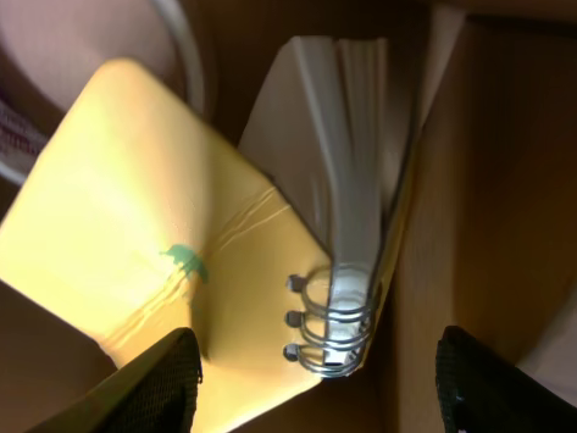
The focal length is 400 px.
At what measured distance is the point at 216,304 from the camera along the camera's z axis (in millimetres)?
117

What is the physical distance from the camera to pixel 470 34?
0.441 ft

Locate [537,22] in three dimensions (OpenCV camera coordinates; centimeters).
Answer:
(8.7, -6.8, 13.2)

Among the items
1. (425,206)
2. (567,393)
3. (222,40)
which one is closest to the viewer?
(222,40)

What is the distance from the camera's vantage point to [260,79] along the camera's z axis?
144 millimetres

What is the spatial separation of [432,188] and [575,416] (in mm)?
119

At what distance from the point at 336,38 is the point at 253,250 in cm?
8.0

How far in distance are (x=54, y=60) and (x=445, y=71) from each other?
0.14 m

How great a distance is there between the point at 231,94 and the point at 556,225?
0.15 meters

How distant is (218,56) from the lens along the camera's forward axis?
14.2 centimetres

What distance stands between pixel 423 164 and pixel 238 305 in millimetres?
96

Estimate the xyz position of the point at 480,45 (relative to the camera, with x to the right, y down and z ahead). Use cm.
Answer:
(6.9, -6.1, 13.6)

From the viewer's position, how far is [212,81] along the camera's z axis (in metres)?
0.14

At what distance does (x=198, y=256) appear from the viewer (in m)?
0.12

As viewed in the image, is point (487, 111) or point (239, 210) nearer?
point (239, 210)

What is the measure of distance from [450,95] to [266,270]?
3.79 inches

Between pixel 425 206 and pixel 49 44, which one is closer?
pixel 49 44

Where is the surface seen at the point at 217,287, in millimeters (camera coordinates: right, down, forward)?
(-20, 21, 117)

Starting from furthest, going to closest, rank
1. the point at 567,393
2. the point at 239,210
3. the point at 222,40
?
the point at 567,393 → the point at 222,40 → the point at 239,210

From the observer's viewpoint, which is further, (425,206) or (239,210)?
(425,206)

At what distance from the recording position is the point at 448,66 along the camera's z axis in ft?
0.46

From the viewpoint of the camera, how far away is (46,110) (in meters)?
0.15

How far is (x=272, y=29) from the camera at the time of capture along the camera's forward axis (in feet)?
0.45
